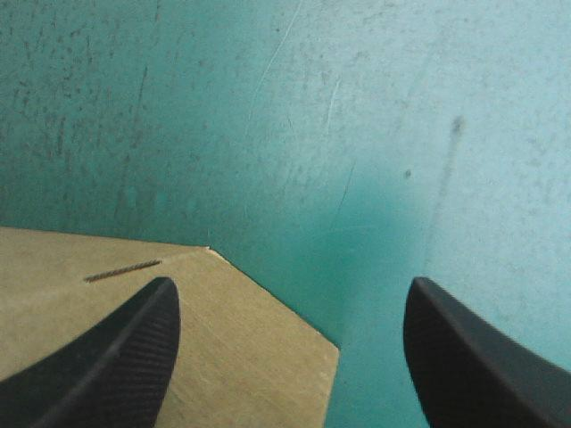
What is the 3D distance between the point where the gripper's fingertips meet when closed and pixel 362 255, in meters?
0.15

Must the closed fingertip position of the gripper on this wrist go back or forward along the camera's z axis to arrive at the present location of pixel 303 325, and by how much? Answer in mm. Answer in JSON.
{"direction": "forward", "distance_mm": 135}

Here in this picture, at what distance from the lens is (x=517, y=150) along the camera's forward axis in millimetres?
244

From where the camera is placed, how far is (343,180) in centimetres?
26.3

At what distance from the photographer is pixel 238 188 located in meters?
0.28

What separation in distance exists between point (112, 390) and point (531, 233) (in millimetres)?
235

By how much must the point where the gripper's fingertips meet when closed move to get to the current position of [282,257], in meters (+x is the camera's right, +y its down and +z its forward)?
(-0.003, 0.007, 0.150)

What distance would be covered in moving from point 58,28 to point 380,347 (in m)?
0.29

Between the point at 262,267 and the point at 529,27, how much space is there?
203mm

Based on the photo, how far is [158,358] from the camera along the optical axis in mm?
105

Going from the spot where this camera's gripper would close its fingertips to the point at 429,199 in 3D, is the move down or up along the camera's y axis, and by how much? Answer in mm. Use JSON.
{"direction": "up", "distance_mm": 29}

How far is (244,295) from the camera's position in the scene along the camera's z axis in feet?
0.81

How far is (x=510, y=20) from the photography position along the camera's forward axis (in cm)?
24.2

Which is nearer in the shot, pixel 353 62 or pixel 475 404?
pixel 475 404

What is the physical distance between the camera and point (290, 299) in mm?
272

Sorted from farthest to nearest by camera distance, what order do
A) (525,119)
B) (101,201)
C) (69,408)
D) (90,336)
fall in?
(101,201)
(525,119)
(90,336)
(69,408)

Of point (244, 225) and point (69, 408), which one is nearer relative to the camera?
point (69, 408)

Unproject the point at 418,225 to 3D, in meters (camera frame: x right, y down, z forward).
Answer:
(0.078, 0.018, 0.256)

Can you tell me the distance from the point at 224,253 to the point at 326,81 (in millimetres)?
123

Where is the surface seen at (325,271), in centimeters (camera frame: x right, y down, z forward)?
(2.5, 4.8, 26.8)

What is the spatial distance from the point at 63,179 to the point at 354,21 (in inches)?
8.37

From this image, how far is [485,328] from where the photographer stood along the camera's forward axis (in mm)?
92

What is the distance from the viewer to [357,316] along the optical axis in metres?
0.27

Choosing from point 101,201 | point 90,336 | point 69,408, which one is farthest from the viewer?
point 101,201

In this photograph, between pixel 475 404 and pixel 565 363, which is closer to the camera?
pixel 475 404

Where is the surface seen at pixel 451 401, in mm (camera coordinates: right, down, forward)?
(35, 43, 93)

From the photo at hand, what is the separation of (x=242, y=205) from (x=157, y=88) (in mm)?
93
